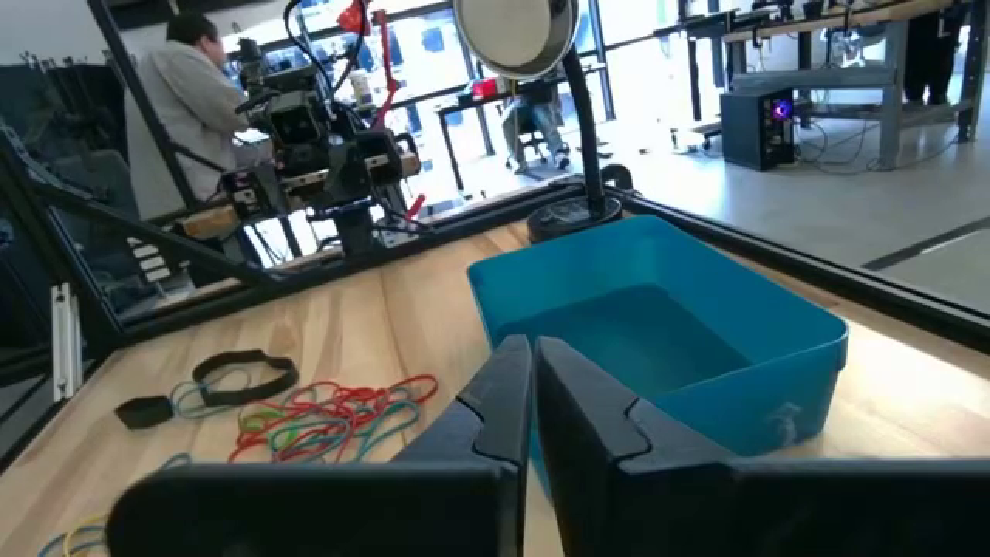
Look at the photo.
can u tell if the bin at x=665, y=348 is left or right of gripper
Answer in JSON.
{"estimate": "right"}
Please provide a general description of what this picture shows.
A black gripper is positioned above a wooden work surface holding an empty teal bin, a tangle of colourful cords and a black strap, with robotic equipment and people in a bright workshop behind it.
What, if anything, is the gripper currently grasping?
The gripper does not appear to be grasping anything.
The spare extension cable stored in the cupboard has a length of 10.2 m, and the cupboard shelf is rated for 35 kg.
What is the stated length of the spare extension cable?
10.2 m
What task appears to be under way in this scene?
Possibly sorting cords into a bin
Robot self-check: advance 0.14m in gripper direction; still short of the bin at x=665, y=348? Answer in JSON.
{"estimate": true}
